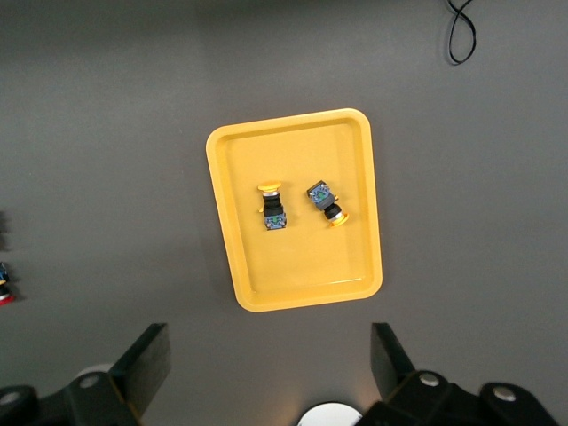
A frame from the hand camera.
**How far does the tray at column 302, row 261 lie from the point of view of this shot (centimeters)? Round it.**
63 cm

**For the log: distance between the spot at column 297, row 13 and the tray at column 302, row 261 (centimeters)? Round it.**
41 cm

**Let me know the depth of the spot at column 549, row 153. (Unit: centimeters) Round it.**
58 cm

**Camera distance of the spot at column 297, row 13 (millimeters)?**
527 mm

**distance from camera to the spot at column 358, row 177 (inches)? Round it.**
23 in

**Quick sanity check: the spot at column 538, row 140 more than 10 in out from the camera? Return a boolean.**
true

